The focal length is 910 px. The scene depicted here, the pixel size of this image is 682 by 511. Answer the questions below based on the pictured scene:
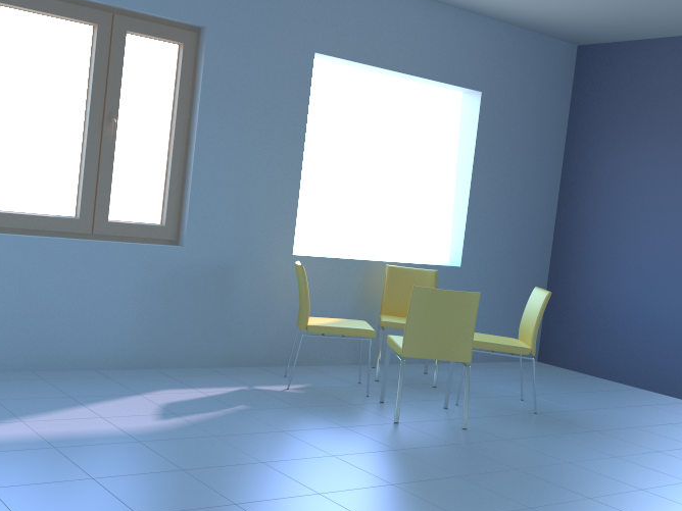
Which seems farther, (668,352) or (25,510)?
(668,352)

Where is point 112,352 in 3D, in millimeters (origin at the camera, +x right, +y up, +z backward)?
(-1270, -540, -5025)

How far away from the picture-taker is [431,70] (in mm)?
6202

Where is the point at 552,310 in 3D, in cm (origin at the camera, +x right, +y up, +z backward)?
(166, -43, -712)

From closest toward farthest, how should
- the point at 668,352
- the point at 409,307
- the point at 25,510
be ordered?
the point at 25,510
the point at 409,307
the point at 668,352

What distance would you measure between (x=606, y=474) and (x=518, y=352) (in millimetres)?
1216

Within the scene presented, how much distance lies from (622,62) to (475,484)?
4200mm

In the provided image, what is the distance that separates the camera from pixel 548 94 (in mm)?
6938

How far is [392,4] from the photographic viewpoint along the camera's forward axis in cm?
594

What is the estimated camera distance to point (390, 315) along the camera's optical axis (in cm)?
597

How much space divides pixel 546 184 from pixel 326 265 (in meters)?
2.16

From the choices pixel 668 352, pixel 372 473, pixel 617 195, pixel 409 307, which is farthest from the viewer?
pixel 617 195

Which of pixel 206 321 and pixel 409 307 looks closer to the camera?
pixel 409 307

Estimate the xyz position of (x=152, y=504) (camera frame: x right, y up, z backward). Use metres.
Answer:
(-0.62, -0.82, -2.98)

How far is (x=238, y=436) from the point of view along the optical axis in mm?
3948

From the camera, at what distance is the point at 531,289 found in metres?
7.07

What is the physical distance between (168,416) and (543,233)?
3883mm

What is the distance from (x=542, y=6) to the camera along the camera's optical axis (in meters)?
5.97

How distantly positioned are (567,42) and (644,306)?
2119 millimetres

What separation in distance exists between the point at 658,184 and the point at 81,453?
459cm

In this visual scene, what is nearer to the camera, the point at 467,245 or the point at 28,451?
the point at 28,451

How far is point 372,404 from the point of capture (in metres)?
4.91

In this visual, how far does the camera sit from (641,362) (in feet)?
21.2
